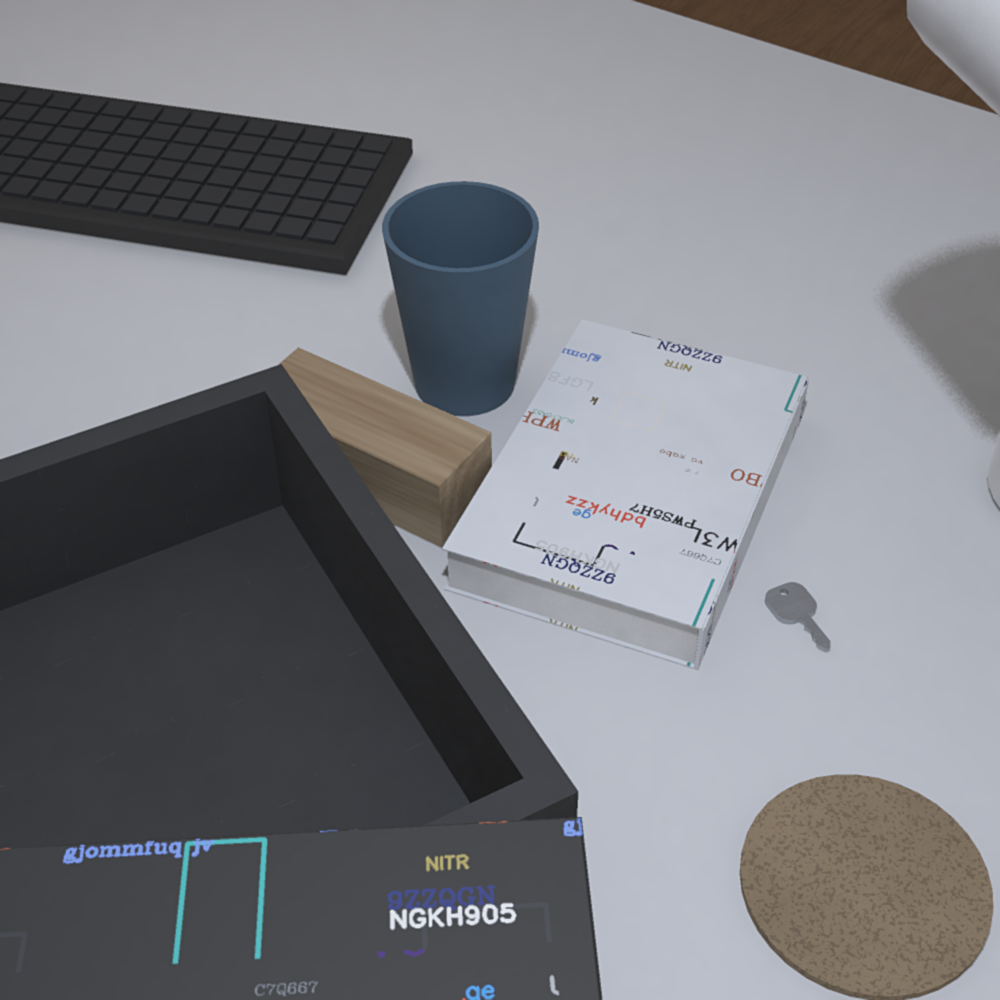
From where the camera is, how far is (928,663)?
639 mm

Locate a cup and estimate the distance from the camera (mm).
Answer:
(462,304), 691 mm

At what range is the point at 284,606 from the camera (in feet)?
2.163

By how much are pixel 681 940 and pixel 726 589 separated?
0.165 m

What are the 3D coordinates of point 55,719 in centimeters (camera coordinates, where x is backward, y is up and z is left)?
(-61.6, -9.2, 18.5)

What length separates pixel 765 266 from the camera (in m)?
0.841

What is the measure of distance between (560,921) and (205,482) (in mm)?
396

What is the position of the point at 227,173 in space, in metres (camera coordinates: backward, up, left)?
(-0.880, 0.195, 0.162)

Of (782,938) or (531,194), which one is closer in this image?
(782,938)

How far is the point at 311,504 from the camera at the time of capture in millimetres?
650

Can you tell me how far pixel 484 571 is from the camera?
652 mm

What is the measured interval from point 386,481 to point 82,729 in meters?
0.173

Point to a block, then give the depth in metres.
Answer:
(398,445), 0.677 metres

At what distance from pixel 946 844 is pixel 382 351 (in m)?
0.385

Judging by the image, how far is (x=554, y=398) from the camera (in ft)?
2.362

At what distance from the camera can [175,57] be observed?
101.3cm

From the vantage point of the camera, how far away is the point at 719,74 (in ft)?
3.259

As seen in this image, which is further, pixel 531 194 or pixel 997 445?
pixel 531 194

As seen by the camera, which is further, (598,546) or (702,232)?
(702,232)
